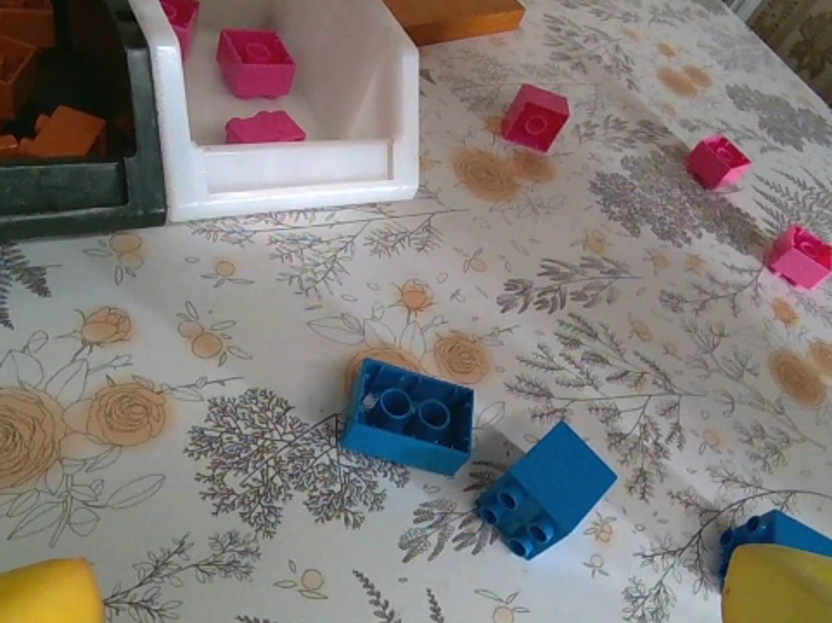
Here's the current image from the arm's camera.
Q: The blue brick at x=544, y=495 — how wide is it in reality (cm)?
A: 3.1 cm
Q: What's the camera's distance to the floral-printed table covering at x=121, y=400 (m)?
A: 0.248 m
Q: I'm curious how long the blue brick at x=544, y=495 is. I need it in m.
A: 0.048 m
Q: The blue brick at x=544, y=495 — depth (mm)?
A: 249 mm
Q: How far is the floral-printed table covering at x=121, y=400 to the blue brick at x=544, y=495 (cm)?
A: 16.0 cm
